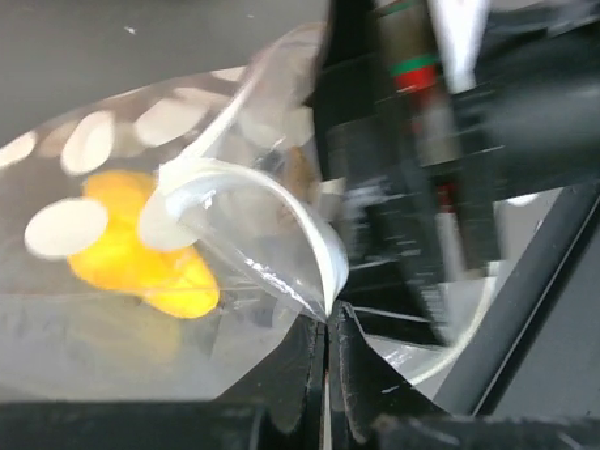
Query: distance camera the surface at (x=400, y=318)
A. 263 millimeters B. 173 millimeters C. 114 millimeters
Result: B.
Query: i need the depth for the surface at (x=97, y=80)
A. 574 millimeters B. 1023 millimeters C. 322 millimeters D. 1824 millimeters
Result: C.
Query: distance from camera to the surface at (x=356, y=419)?
A. 131 millimeters B. 72 millimeters
Result: B.
Query: I want to know how far the surface at (x=554, y=213) is from the camera.
A. 226 millimeters B. 380 millimeters
Result: B.
